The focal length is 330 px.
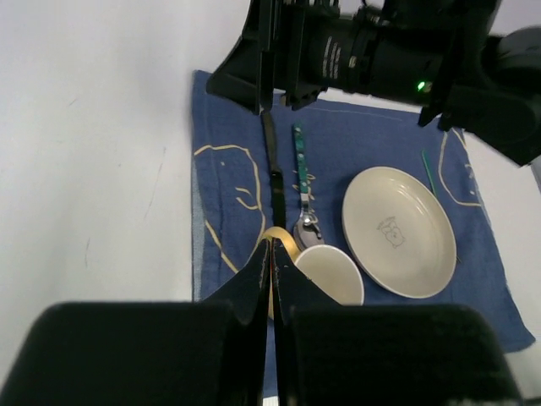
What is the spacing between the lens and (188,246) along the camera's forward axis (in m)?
0.371

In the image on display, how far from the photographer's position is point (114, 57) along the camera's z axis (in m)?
0.420

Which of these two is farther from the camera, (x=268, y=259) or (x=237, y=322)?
(x=268, y=259)

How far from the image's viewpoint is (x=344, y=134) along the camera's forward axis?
522 millimetres

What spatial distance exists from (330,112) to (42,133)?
0.390m

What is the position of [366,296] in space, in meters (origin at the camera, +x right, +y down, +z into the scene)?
(0.120, 0.117, 0.423)

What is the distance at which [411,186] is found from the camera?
518mm

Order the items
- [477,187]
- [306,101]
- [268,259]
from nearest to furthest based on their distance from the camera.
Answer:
[268,259] < [306,101] < [477,187]

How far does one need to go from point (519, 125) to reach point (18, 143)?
443 millimetres

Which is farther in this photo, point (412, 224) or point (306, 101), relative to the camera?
point (412, 224)

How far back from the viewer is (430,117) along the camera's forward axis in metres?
0.252

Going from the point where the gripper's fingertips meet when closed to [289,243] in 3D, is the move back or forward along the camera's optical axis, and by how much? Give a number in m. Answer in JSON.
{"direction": "forward", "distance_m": 0.169}

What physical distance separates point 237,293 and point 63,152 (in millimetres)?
355

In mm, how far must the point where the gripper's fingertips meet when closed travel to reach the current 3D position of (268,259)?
33

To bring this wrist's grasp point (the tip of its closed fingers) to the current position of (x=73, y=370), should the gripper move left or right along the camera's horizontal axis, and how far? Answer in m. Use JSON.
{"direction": "left", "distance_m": 0.017}

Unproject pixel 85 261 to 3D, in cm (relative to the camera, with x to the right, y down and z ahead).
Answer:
(-18.7, 5.6, 32.7)

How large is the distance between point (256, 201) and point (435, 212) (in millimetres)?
295

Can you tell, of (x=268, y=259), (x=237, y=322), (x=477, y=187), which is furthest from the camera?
(x=477, y=187)

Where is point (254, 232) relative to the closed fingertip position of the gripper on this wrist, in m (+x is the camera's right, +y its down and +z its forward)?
(-0.021, 0.014, 0.249)

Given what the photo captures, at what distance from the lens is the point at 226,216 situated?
1.289ft

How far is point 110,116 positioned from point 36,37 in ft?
0.423

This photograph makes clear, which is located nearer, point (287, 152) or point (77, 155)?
point (77, 155)

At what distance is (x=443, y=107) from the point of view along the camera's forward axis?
23.7cm

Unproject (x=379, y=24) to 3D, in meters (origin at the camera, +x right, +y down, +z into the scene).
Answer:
(0.078, -0.133, 0.239)

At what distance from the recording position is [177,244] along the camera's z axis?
367 millimetres

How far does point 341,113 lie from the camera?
1.755 feet

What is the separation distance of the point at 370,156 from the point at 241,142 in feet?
0.707
